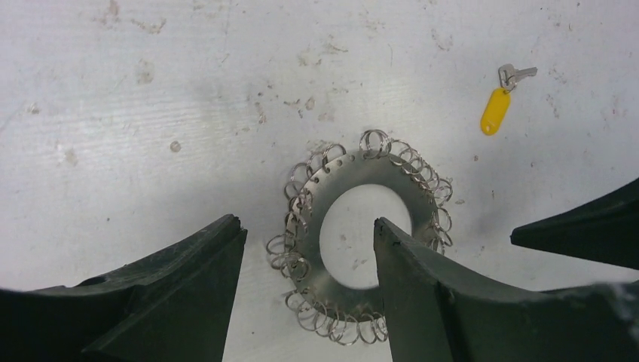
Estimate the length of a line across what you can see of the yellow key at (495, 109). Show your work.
True size ≈ 4.8 cm
Opposite edges: (485, 133), (504, 89)
Size in pixels = sqrt((504 - 485)^2 + (133 - 89)^2) = 48 px
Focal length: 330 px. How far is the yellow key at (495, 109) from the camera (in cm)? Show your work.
Depth = focal length * true size / size in pixels = 330 * 4.8 / 48 = 33.0 cm
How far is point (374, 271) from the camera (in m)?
0.271
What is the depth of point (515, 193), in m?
0.327
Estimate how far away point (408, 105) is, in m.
0.276
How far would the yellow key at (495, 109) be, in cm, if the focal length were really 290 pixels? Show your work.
Depth = focal length * true size / size in pixels = 290 * 4.8 / 48 = 29.0 cm
